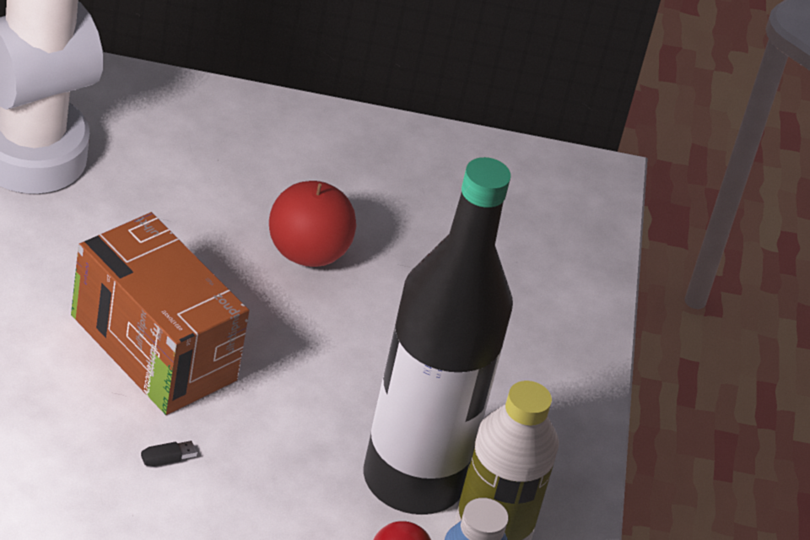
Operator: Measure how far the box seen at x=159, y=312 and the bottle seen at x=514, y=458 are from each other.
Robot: Approximately 0.28 m
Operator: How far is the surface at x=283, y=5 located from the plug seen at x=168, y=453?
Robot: Approximately 0.73 m
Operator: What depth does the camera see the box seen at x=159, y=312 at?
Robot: Approximately 2.00 m
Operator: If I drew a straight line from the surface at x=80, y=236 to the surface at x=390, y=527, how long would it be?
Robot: Approximately 0.38 m
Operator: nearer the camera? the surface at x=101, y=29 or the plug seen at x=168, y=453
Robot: The plug seen at x=168, y=453
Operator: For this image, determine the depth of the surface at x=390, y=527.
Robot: Approximately 1.94 m
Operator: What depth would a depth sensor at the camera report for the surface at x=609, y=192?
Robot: Approximately 2.29 m
